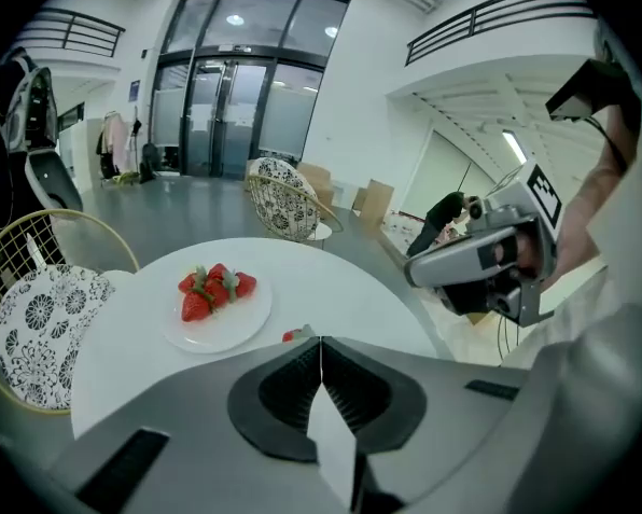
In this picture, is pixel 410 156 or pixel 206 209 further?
pixel 410 156

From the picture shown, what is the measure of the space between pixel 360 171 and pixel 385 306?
130.98 inches

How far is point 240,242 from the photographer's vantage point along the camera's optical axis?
1.026ft

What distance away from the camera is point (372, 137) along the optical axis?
2631 mm

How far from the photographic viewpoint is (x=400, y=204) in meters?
3.52

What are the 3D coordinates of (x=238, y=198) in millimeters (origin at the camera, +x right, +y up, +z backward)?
(-1371, 977, -2461)

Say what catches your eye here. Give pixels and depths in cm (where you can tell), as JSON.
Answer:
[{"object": "plate", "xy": [241, 323], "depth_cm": 17.5}, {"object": "round white table", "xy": [338, 291], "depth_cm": 28.1}, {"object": "loose strawberry", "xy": [296, 333]}]

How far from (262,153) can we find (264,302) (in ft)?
11.63

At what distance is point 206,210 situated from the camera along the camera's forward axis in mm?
1906

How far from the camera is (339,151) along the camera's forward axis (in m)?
2.74

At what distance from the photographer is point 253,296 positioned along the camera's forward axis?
0.21 meters

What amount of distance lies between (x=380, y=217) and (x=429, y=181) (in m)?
1.62

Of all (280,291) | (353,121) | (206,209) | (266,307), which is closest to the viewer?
(266,307)

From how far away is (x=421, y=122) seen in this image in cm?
247.3

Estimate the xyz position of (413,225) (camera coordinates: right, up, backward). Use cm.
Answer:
(222.4, 75.9, -361.2)

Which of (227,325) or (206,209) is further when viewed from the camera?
(206,209)

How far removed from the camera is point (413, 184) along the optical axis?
3.38 metres

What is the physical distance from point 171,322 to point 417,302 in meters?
1.78
